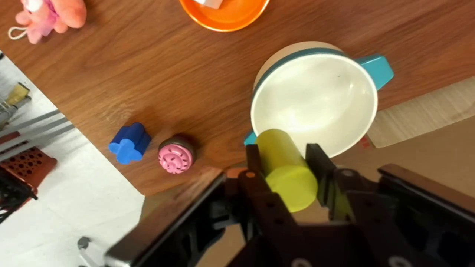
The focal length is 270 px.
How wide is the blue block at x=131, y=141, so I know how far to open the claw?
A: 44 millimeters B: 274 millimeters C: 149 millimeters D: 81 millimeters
A
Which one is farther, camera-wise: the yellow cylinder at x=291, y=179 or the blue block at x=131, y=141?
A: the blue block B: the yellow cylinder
A
